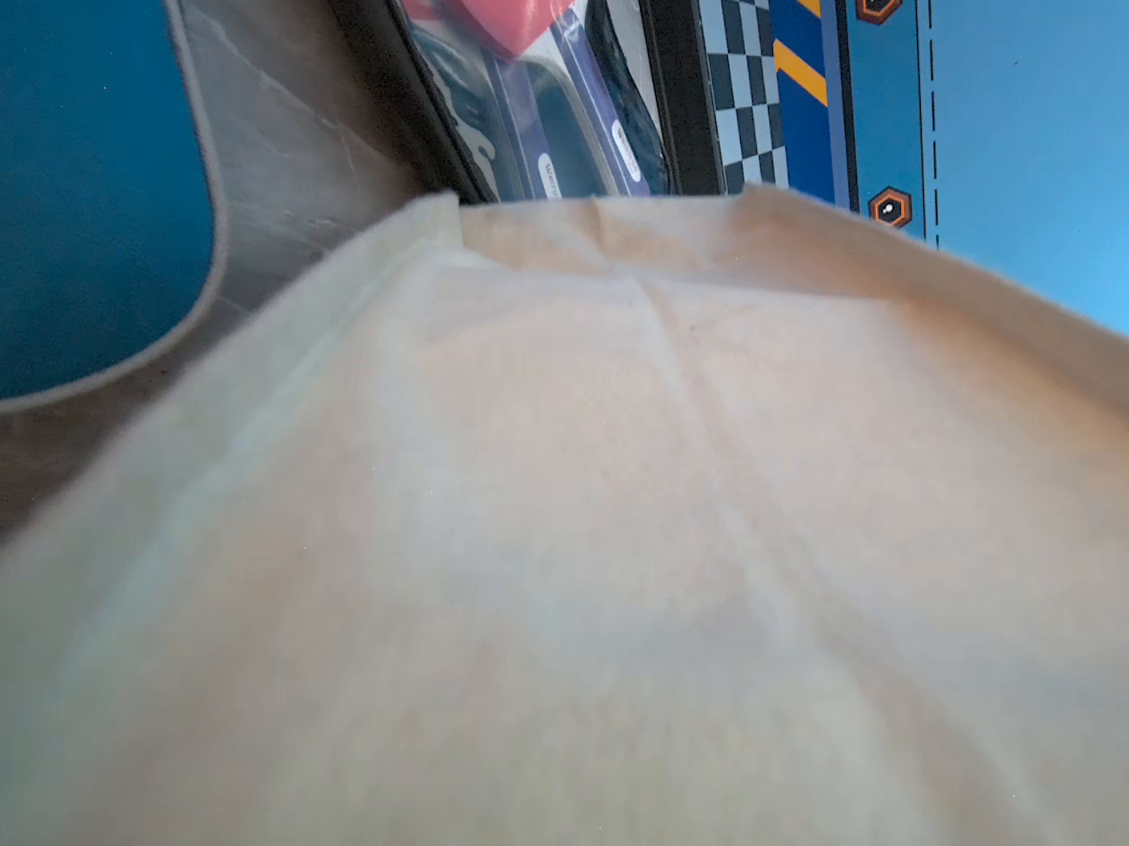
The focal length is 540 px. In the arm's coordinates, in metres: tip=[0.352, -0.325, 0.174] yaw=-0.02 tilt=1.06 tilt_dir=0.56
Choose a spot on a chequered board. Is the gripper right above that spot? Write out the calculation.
Chequered board: pixel (753, 131)
Going straight down, the gripper lands at: (298, 545)
Error right in the image ≈ 0.335 m
Error up in the image ≈ 0.237 m
Image right, in the arm's axes = (cos(yaw), sin(yaw)) = (cos(-0.02), sin(-0.02)) = (1.000, -0.020)
Image up, in the arm's axes = (-sin(yaw), cos(yaw)) = (0.020, 1.000)
Move = error right · image right + error up · image up = 0.335 · (1.000, -0.020) + 0.237 · (0.020, 1.000) = (0.340, 0.230) m
Target = tip + move = (0.352, -0.325) + (0.340, 0.230) = (0.692, -0.095) m
Length of the move = √(0.340² + 0.230²) = 0.410 m
Lined up (within 0.02 m)? 0.410 ≥ 0.02, so no
